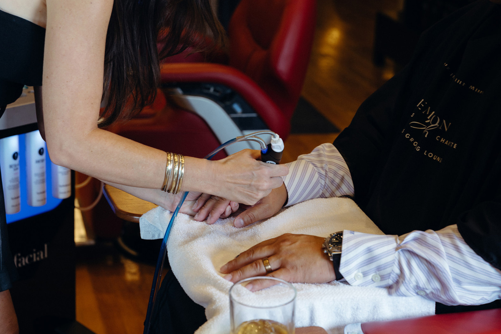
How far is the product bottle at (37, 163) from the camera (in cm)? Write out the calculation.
Endpoints: (35, 130), (37, 206)
True size ~ 25.0 cm
Apparent size = sqrt((37 - 35)**2 + (206 - 130)**2) = 76 px
Focal length ~ 470 px
Distance from the camera = focal length * true size / apparent size = 470 * 25.0 / 76 = 154.6 cm
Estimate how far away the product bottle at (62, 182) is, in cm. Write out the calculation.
Endpoints: (60, 166), (61, 199)
True size ~ 11.4 cm
Apparent size = sqrt((61 - 60)**2 + (199 - 166)**2) = 33 px
Distance from the camera = focal length * true size / apparent size = 470 * 11.4 / 33 = 162.4 cm
